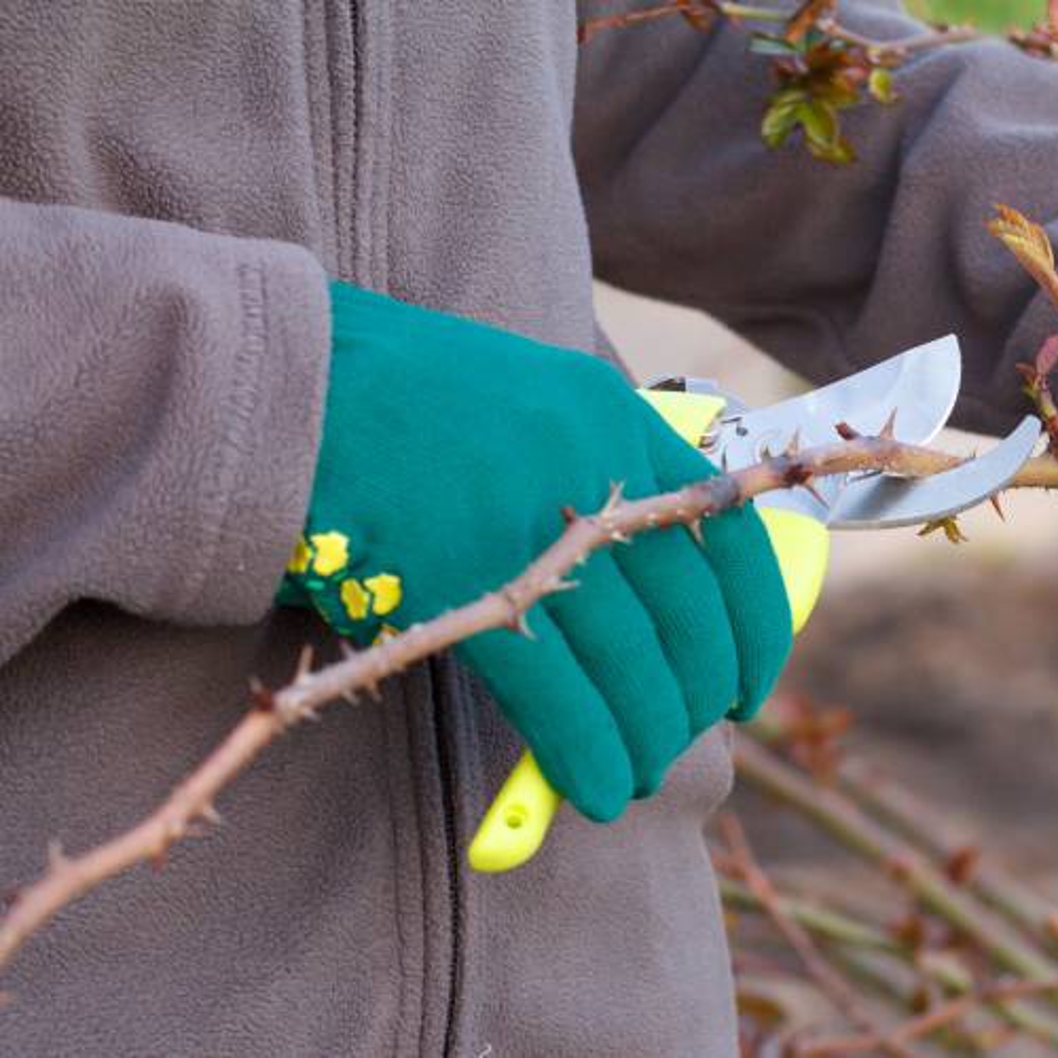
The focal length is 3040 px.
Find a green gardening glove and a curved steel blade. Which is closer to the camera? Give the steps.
Green gardening glove: at (496, 504), depth ~ 80.2 cm
Curved steel blade: at (853, 407), depth ~ 92.9 cm
Depths: 80.2 < 92.9
Answer: green gardening glove
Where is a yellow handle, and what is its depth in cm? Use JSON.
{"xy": [800, 589], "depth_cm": 87.9}
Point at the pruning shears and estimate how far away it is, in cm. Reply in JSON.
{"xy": [794, 511], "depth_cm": 89.4}
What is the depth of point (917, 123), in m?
1.086
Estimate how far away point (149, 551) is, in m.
0.781
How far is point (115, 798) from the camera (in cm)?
84.5
